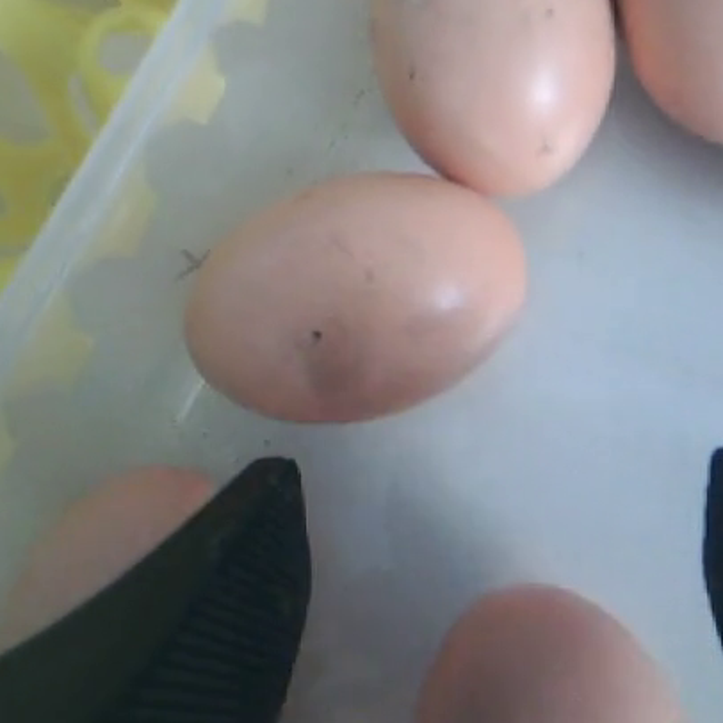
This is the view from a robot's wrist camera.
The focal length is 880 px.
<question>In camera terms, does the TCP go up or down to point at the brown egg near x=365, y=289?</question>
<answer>Up.</answer>
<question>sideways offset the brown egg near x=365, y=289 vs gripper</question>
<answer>Left by 2 centimeters.</answer>
